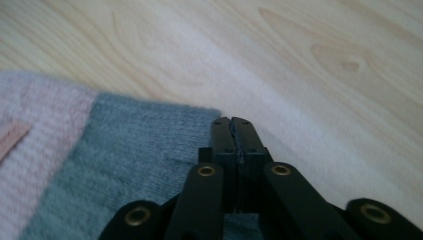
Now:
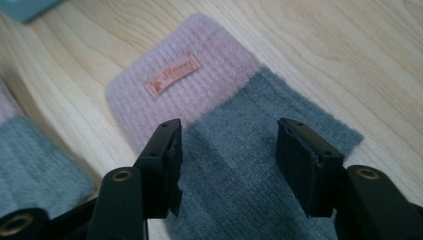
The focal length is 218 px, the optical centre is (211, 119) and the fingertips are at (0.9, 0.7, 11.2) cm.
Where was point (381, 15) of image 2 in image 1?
[240, 28]
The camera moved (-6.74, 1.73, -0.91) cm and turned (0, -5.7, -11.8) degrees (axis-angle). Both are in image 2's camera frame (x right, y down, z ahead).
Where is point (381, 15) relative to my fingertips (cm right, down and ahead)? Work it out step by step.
Same point in image 1: (240, 28)
Lens distortion: small
Without the rotation = (240, 28) rotated by (0, 5.7, 11.8) degrees = (281, 36)
Shift in x = 281 − 381 = -100 px
Pixels from centre = 281 − 211 = 70 px
Depth = (focal length × move right − pixels from centre × move ahead) ÷ shift = (218 × (-6.74) − 70 × (-0.91)) ÷ (-100) = (-1469.32 − (-63.7)) ÷ (-100) = -1405.62 ÷ (-100) = 14.1 cm
Right of the camera ≈ 11.2 cm
Down from the camera ≈ -6.8 cm
From the fingertips = (right, down, depth) − fingertips = (11.2, -6.8, 14.1) − (0.9, 0.7, 11.2) = (10.3, -7.5, 2.9) cm
Would closing now pinch that exact spot? no
